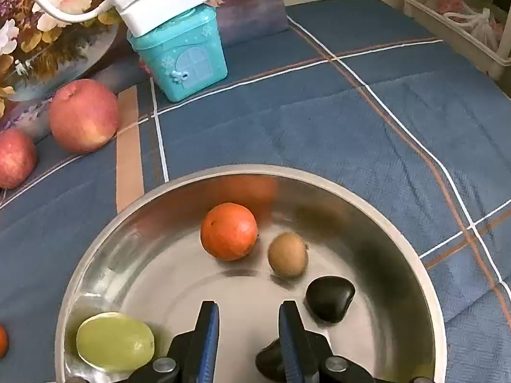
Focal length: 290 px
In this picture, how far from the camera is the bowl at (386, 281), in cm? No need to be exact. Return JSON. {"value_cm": 15}
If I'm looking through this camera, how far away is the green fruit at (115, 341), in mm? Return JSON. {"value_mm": 151}
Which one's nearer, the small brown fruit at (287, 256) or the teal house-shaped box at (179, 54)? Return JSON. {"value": "small brown fruit"}
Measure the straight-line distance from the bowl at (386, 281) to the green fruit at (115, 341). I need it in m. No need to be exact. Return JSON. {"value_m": 0.16}
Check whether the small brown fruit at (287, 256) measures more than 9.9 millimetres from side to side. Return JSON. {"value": true}
